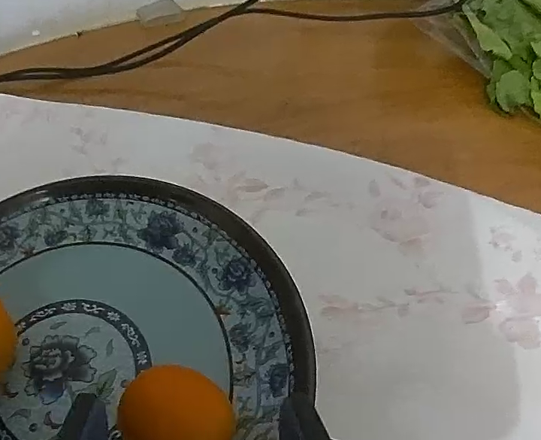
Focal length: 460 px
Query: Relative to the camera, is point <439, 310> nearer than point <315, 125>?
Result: Yep
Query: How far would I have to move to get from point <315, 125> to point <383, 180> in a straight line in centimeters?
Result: 5.9
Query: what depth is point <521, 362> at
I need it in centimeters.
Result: 16.1
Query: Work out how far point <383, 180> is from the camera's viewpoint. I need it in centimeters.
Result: 22.7
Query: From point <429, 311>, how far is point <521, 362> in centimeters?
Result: 4.5
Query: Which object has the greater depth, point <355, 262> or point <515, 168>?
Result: point <515, 168>
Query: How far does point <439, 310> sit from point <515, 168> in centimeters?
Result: 12.5
